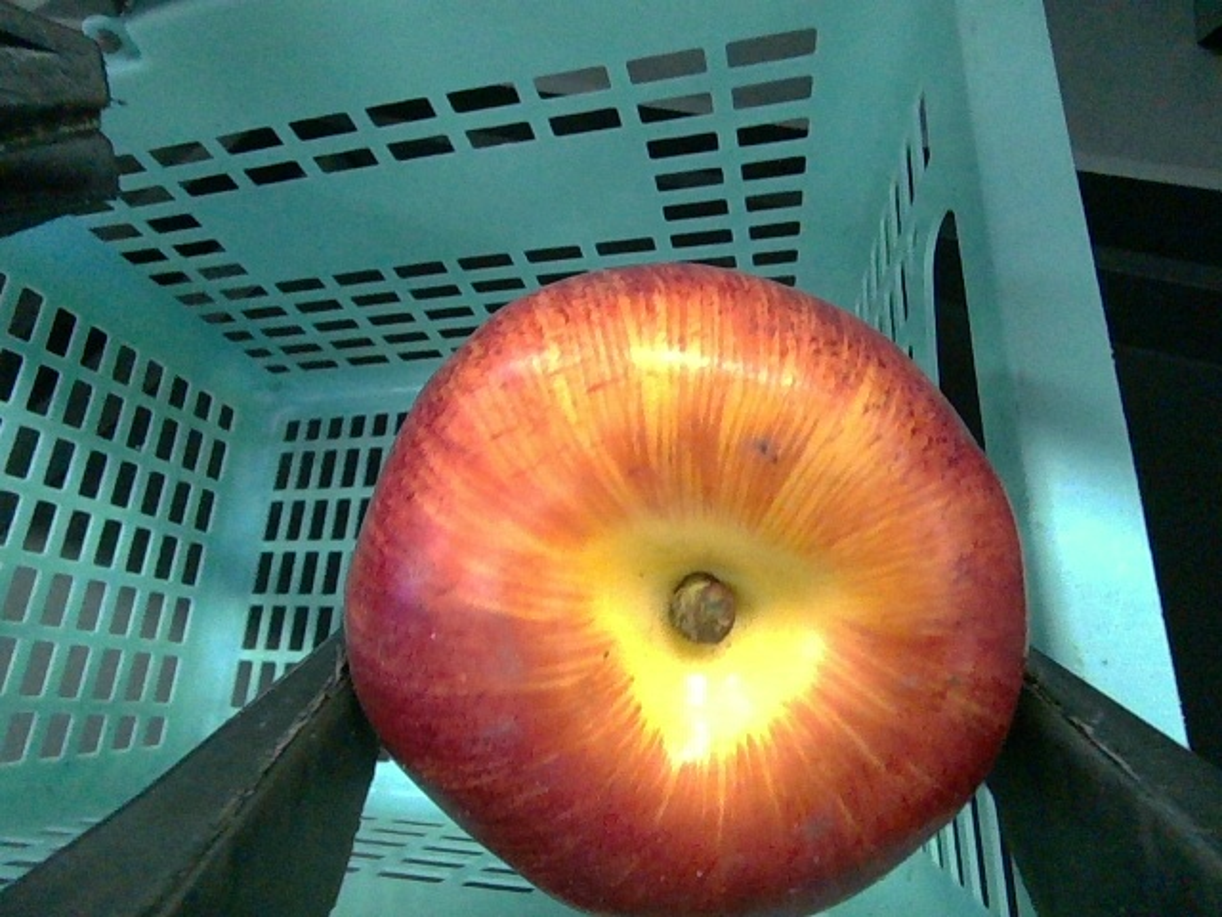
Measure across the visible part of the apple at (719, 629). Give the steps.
Physical span ~ 6.8 cm
Edge pixels: (450, 359), (926, 836)
Span in the image = sqrt((926 - 450)**2 + (836 - 359)**2) = 674 px
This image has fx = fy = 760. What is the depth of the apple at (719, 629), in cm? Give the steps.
Depth = focal length * physical span / span in the image = 760 * 6.8 / 674 = 7.7 cm
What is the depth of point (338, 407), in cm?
41.1
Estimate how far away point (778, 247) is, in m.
0.293
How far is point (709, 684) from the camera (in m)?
0.075
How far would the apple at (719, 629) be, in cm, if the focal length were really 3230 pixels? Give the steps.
Depth = focal length * physical span / span in the image = 3230 * 6.8 / 674 = 32.6 cm
